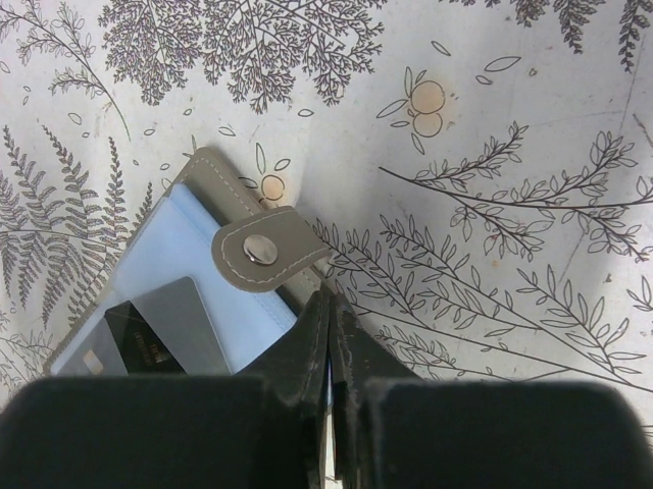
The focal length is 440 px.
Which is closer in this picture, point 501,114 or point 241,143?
point 501,114

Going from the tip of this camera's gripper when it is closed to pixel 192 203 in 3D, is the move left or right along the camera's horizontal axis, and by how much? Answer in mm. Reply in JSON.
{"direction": "left", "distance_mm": 51}

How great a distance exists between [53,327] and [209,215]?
0.13m

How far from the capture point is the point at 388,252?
0.471 ft

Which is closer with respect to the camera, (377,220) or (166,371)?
(377,220)

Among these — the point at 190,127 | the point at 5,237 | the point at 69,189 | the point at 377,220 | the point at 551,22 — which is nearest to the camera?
the point at 551,22

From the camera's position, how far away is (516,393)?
1.28 inches

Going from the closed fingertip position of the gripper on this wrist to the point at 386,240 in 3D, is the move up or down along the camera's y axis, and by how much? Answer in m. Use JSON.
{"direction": "up", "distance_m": 0.021}

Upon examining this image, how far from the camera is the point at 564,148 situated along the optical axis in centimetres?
11.8

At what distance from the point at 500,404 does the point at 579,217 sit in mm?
106

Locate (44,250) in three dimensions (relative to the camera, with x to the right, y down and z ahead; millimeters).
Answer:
(-139, 3, 218)

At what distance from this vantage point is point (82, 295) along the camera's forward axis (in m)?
0.21

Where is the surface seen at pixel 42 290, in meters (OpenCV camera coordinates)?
(-0.143, 0.023, 0.223)

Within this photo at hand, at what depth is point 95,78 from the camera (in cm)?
18.5

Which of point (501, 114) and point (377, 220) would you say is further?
point (377, 220)

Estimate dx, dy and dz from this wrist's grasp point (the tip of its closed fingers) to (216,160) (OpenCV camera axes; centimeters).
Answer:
(-4.2, -5.1, 1.3)

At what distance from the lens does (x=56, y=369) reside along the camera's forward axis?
0.22 m

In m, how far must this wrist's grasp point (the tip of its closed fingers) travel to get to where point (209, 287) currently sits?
0.05

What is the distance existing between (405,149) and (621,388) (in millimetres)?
93

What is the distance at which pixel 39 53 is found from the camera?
0.647 ft

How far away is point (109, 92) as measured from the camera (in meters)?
0.18

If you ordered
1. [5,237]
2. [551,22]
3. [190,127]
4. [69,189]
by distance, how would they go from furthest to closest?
[5,237]
[69,189]
[190,127]
[551,22]

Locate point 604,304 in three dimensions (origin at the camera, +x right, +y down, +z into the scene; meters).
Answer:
(0.077, 0.017, 0.120)

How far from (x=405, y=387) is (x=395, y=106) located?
11.6 centimetres

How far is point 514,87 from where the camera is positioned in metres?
0.12

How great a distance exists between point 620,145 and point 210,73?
0.13 m
